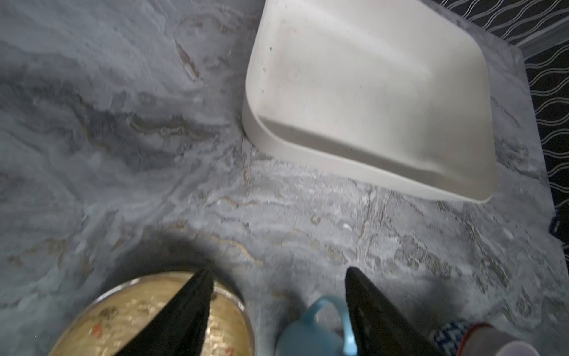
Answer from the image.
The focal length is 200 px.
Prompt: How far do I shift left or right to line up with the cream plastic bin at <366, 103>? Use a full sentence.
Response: Laterally, the cream plastic bin at <366, 103> lies away from the gripper tips by 144 mm to the right.

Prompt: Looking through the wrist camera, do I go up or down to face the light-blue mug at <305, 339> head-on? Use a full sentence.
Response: To be aimed dead at the light-blue mug at <305, 339>, I should move in my camera view down.

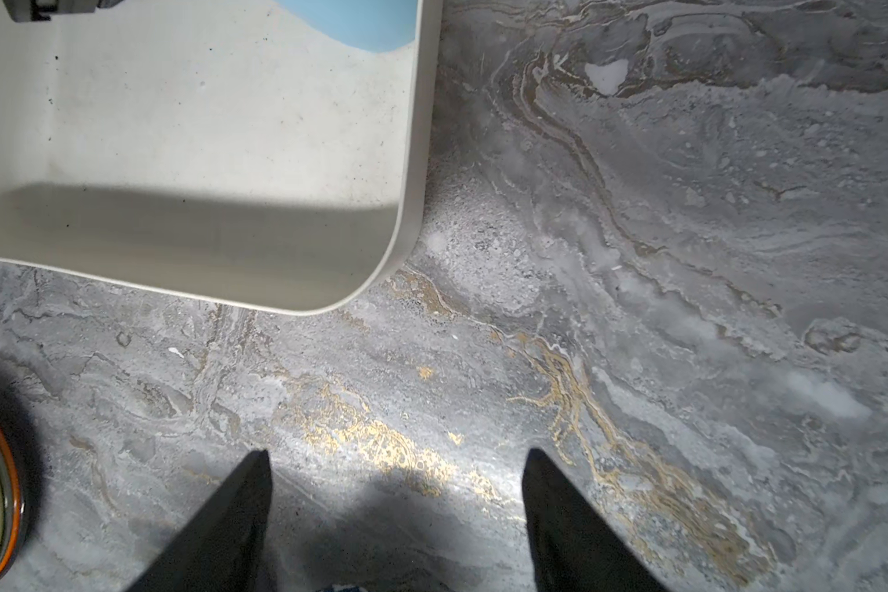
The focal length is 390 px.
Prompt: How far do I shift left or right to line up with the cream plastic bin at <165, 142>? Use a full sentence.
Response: Laterally, the cream plastic bin at <165, 142> lies away from the gripper tips by 169 mm to the left.

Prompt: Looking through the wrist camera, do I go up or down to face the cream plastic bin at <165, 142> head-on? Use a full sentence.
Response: To be aimed dead at the cream plastic bin at <165, 142>, I should move in my camera view up.

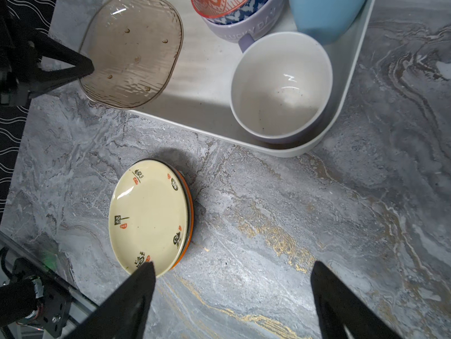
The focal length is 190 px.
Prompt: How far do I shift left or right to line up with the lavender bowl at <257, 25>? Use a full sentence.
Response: Laterally, the lavender bowl at <257, 25> lies away from the gripper tips by 32 mm to the right.

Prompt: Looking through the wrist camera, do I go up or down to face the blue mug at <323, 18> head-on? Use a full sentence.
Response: To be aimed dead at the blue mug at <323, 18>, I should move in my camera view up.

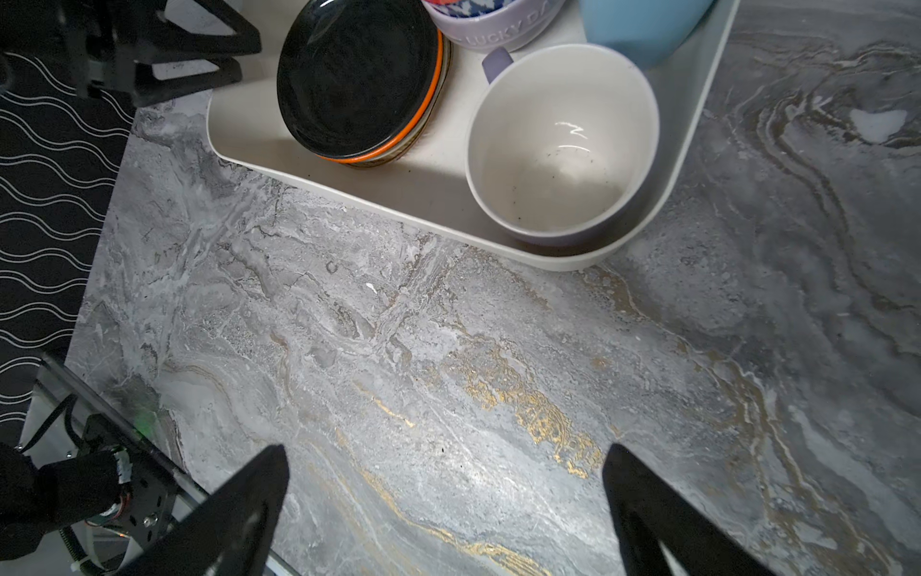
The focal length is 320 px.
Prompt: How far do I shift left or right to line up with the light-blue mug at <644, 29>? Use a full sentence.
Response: Laterally, the light-blue mug at <644, 29> lies away from the gripper tips by 115 mm to the right.

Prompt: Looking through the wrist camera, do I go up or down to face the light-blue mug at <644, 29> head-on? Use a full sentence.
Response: To be aimed dead at the light-blue mug at <644, 29>, I should move in my camera view up.

